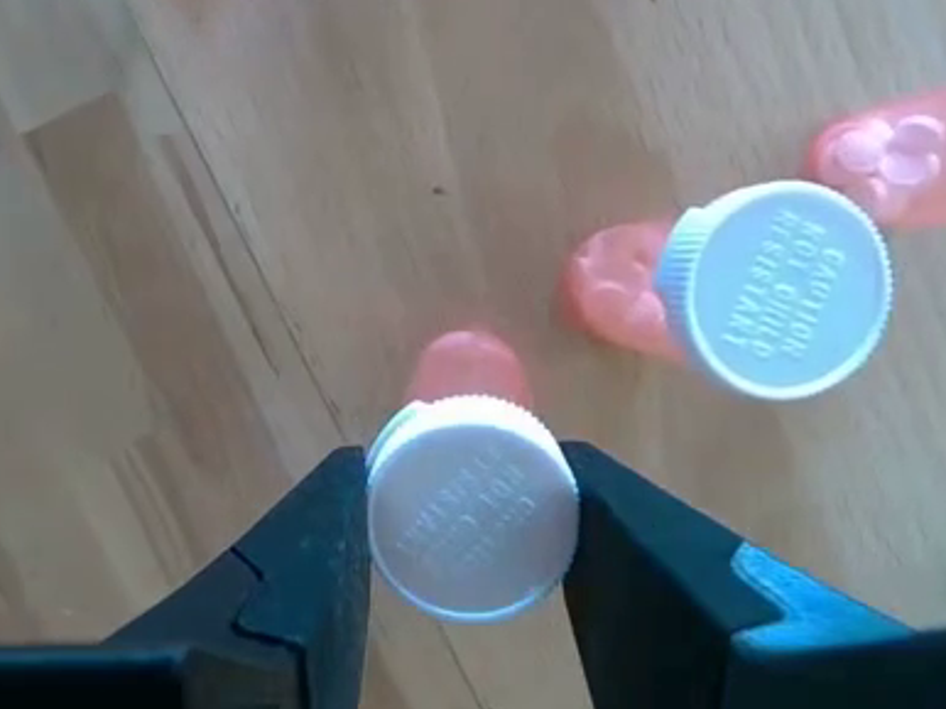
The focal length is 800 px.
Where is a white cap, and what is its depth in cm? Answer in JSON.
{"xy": [773, 278], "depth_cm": 9.5}
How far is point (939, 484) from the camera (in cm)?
16.8
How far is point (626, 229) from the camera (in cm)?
15.0
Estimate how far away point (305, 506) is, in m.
0.084
